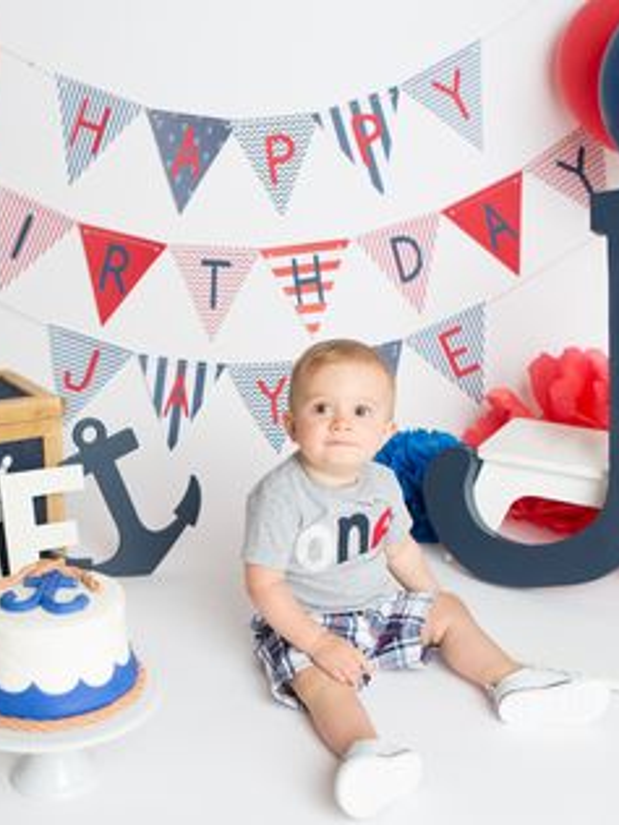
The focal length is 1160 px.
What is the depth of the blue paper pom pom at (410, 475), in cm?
208.4
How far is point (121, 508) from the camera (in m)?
1.884
